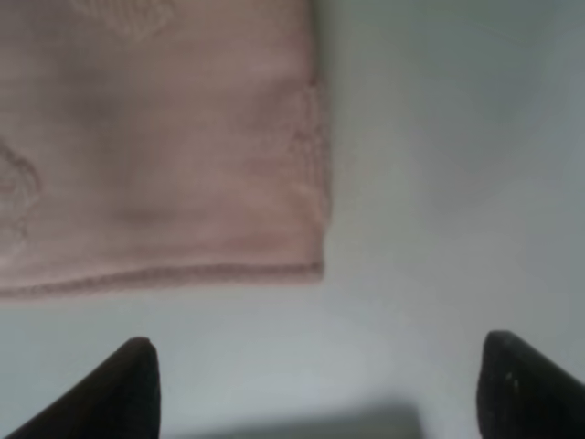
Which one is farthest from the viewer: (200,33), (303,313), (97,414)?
(303,313)

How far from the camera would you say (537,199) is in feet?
0.453

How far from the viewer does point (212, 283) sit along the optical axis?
0.473 ft

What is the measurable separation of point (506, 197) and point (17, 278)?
4.95 inches

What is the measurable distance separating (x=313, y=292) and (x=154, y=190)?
0.050 meters

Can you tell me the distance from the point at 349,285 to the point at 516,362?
2.38 inches

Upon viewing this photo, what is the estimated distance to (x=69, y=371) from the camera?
0.162 m

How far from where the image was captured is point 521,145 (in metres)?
0.133

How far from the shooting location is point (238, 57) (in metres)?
0.120

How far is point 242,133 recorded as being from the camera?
127 millimetres

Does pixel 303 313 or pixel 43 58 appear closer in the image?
pixel 43 58

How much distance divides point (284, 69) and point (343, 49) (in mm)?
14

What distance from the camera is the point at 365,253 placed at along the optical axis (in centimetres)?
14.5

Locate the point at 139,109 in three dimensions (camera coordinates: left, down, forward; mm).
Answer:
(34, -24, 126)

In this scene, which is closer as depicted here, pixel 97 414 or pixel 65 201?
pixel 97 414

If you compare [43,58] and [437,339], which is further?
[437,339]

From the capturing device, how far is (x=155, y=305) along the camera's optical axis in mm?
152

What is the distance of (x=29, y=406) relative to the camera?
16.7 cm

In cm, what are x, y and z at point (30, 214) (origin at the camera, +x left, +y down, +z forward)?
(6.3, -0.1, 13.6)

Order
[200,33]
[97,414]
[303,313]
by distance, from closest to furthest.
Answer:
[97,414], [200,33], [303,313]

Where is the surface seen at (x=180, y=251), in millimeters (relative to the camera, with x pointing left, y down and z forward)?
(28, 9, 141)

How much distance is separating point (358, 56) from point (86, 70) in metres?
0.060

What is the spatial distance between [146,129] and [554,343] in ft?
0.402
